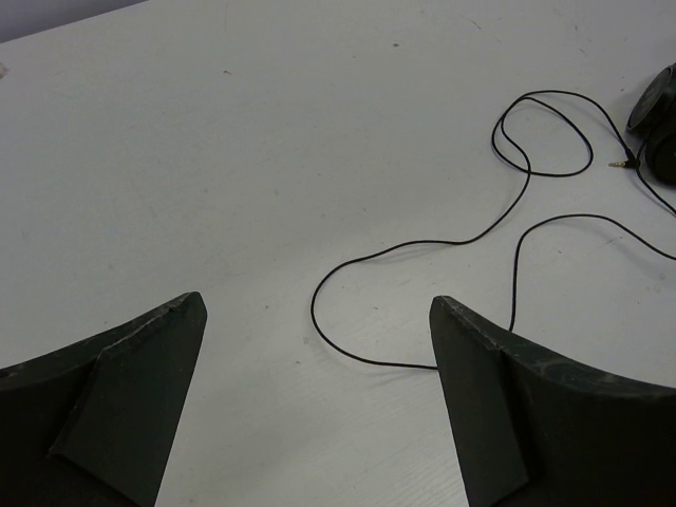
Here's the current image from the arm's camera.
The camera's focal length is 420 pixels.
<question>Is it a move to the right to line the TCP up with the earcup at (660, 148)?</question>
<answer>Yes.</answer>
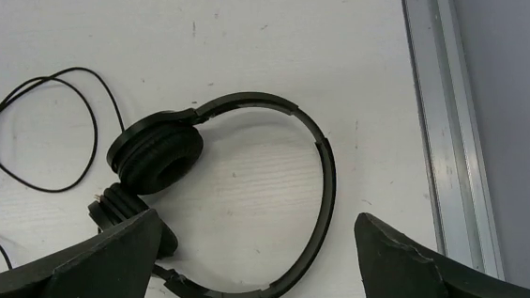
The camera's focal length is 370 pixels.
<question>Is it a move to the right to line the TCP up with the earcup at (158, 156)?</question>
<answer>No.</answer>
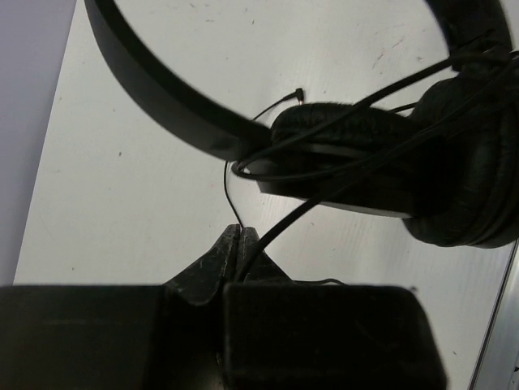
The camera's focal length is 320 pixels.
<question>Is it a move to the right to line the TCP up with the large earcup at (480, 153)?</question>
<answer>Yes.</answer>
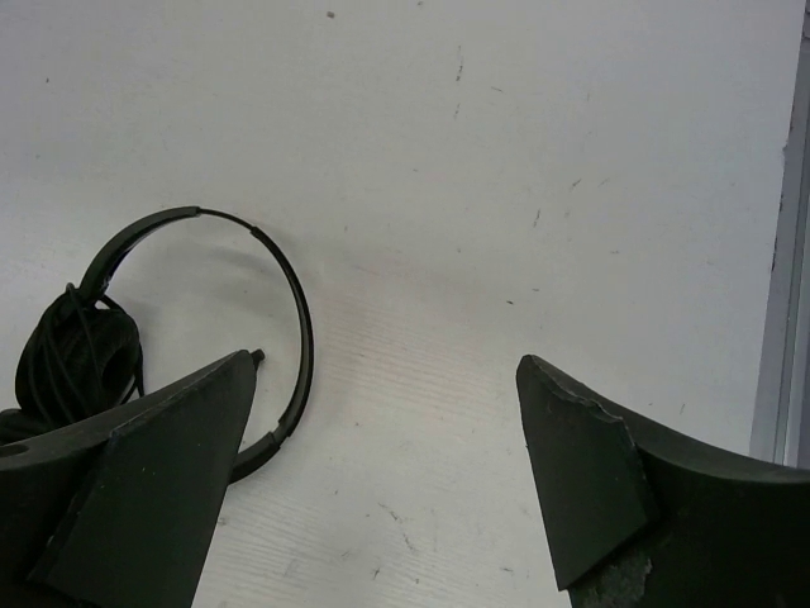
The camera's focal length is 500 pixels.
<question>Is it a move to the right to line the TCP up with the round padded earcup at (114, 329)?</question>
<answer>No.</answer>
